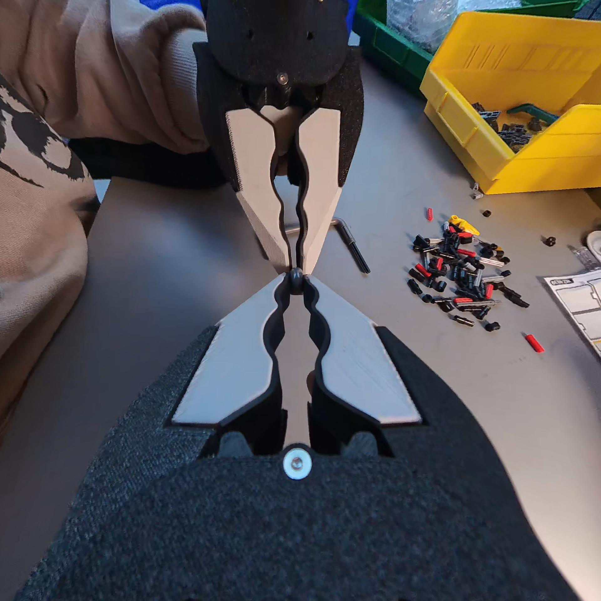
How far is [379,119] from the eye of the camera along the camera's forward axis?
0.368 meters

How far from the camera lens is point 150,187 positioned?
262mm

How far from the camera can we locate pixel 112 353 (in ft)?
0.598

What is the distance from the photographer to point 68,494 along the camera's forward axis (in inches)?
5.67

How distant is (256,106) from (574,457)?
0.312 meters

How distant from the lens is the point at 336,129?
14.4 centimetres

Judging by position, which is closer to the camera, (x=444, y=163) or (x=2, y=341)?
(x=2, y=341)

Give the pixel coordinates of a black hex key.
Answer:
[352, 245]

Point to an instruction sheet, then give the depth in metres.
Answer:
(582, 305), 0.239 metres

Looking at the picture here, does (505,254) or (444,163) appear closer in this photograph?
(505,254)

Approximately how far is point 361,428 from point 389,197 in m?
0.286

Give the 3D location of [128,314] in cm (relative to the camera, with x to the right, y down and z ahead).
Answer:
(-13.4, 1.1, 19.7)

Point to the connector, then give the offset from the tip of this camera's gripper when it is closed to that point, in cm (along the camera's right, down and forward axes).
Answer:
(295, 279), offset (-0.3, 0.3, -1.0)

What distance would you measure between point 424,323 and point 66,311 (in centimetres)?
28.4

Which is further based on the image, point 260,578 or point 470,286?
point 470,286

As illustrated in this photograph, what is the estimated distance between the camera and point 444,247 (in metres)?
0.256

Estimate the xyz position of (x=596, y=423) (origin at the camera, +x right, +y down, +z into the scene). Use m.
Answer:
(0.225, 0.093, 0.191)

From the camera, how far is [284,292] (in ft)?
0.377

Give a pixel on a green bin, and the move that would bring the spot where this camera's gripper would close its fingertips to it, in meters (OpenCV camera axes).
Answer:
(390, 52), offset (0.143, -0.381, 0.249)

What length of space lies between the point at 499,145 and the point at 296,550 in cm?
37.0

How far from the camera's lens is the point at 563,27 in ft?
1.089
